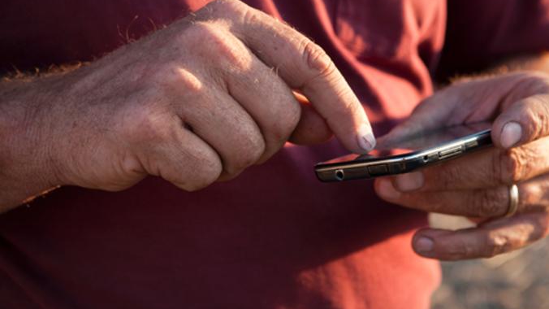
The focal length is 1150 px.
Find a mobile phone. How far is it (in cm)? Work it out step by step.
Position in the image: (408, 154)
Edge pixels: (317, 176), (489, 132)
Apparent size = √((489 - 317)² + (176 - 132)²) = 178 px
Actual size ≈ 10.5 cm
Depth = focal length × actual size / apparent size = 1150 × 10.5 / 178 = 67.8 cm
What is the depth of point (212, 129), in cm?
62.4
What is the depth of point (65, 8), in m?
0.67
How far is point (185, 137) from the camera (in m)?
0.62
